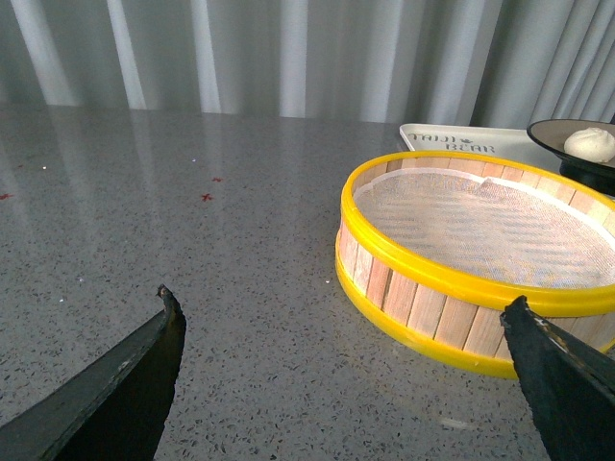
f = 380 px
Has the yellow-rimmed wooden steamer basket near (452, 288) got more than 15 cm of space between it and the camera? Reply YES or NO.
YES.
What's farther from the viewpoint: the spot at pixel (267, 13) or the spot at pixel (565, 294)?
the spot at pixel (267, 13)
Estimate the extra distance from the camera to the spot at pixel (549, 89) compared with the spot at pixel (414, 325). A rough figure will do.
I'd say 42 cm.
depth check: the spot at pixel (209, 181) beyond the spot at pixel (78, 322)? Reply YES or NO.
YES.
how far away is the spot at pixel (271, 174) from the camera in this shot
A rough figure will do.
49 cm from the camera.
